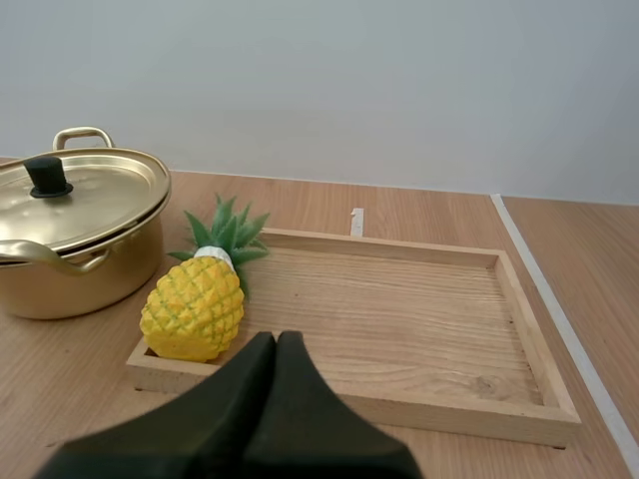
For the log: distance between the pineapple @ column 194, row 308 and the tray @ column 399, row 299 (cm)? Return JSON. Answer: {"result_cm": 15.9}
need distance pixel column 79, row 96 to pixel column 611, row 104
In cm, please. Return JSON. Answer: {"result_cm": 59.7}
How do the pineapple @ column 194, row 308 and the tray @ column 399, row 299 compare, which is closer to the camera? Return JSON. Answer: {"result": "pineapple"}
